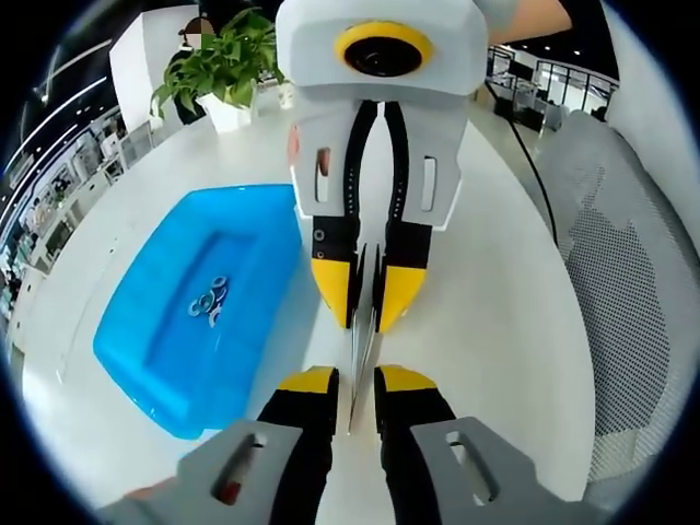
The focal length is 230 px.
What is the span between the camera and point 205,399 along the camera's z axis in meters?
0.070

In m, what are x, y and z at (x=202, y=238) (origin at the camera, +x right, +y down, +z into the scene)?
(-0.147, -0.023, 0.188)

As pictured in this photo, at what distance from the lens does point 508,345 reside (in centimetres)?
12.2

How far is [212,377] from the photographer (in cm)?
7.9

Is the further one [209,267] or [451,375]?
[209,267]

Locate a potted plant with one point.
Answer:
[224, 66]

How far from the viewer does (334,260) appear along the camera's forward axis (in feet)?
0.378

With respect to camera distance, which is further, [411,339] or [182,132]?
[182,132]

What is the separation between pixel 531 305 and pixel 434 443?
0.488 feet

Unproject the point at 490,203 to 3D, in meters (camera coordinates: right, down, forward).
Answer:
(0.150, -0.065, 0.217)

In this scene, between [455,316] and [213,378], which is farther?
[455,316]

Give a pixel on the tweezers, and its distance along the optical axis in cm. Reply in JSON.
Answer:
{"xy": [361, 340], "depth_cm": 13.4}

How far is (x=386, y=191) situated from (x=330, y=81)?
170 mm

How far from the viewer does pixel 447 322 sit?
0.138 metres

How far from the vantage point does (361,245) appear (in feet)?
0.601

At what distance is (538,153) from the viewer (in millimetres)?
2363

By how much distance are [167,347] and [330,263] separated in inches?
5.76

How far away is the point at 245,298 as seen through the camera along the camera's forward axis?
109 millimetres

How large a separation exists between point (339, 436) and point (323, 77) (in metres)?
0.163
